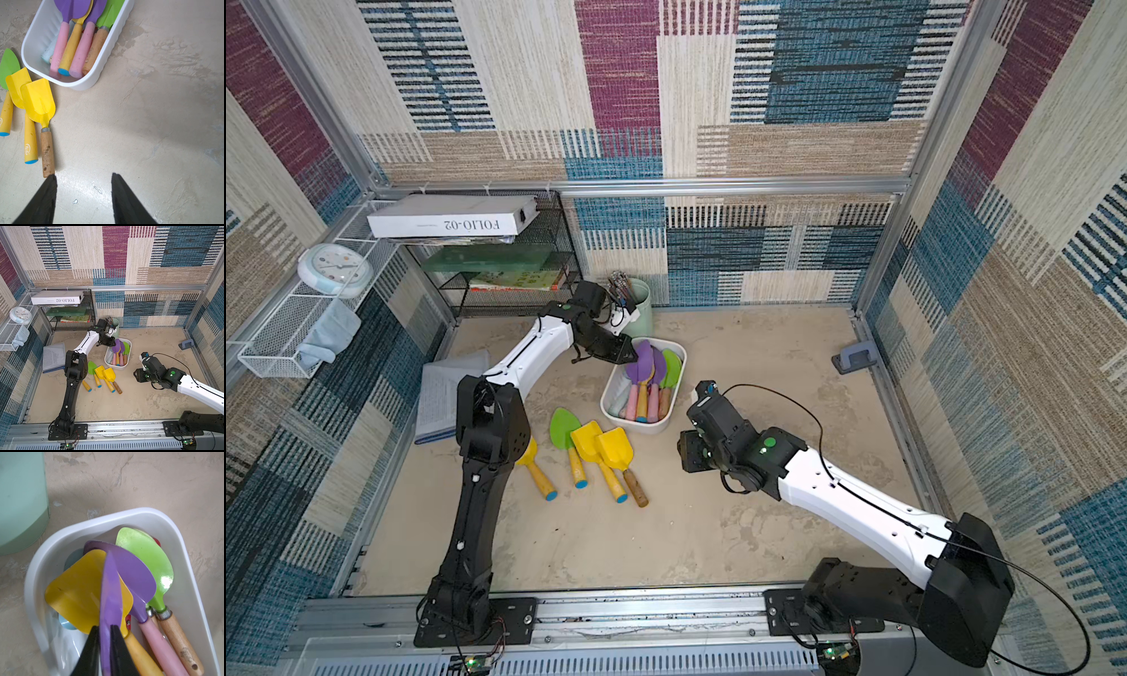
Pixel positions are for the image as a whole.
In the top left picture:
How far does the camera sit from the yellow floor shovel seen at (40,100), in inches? 9.7
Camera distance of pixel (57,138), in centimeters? 25.1
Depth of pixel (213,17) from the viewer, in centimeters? 26.4
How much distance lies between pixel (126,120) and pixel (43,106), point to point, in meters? 0.174
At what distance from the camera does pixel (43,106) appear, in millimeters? 248
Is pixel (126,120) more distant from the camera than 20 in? no
